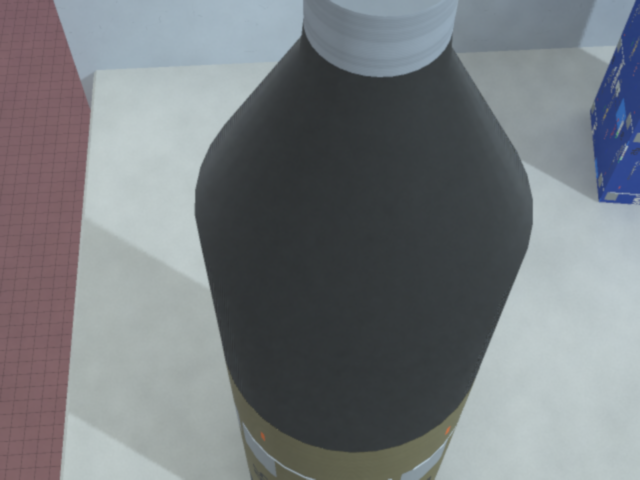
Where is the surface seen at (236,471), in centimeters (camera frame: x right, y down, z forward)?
(-4.0, 11.2, 42.9)

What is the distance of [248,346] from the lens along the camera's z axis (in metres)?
0.237

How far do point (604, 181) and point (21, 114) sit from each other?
138.7 cm

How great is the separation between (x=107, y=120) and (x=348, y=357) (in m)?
0.366

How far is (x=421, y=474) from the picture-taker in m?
0.326

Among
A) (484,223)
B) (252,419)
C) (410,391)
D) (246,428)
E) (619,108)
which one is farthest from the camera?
(619,108)

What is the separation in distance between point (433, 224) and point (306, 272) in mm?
31

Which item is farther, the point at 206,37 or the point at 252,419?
the point at 206,37

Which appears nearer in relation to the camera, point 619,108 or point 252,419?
point 252,419

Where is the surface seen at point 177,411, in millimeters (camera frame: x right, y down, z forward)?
(-71, 86, 444)

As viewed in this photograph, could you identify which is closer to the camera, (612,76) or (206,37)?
(612,76)

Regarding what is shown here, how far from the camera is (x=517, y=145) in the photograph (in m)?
0.531

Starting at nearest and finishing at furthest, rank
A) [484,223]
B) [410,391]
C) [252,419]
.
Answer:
[484,223]
[410,391]
[252,419]

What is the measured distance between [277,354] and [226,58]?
365 mm

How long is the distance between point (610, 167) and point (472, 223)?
12.46 inches

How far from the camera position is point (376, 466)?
0.290 metres

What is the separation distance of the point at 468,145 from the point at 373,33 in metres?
0.043

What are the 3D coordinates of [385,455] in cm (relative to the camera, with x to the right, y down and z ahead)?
(2.1, 6.8, 28.2)

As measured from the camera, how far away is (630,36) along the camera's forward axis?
47.0cm

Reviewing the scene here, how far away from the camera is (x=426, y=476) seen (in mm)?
338

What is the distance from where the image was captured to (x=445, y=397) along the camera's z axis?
25.8cm

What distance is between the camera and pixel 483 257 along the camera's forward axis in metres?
0.208

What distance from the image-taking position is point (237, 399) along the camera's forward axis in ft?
0.983
